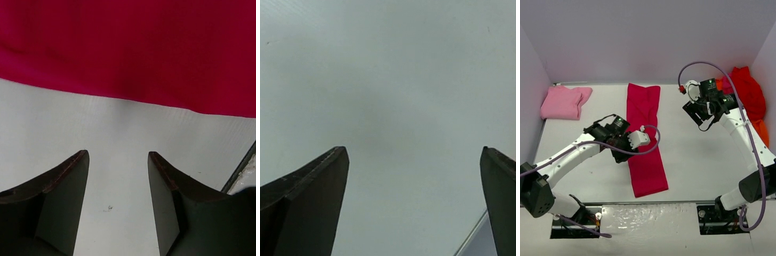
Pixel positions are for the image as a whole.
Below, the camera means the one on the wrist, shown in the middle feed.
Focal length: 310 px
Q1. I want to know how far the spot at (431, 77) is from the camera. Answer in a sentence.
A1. It's roughly 38.4 centimeters from the lens.

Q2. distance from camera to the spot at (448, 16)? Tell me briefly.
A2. About 36.5 centimeters from the camera.

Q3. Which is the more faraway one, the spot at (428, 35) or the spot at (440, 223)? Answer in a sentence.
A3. That would be the spot at (440, 223).

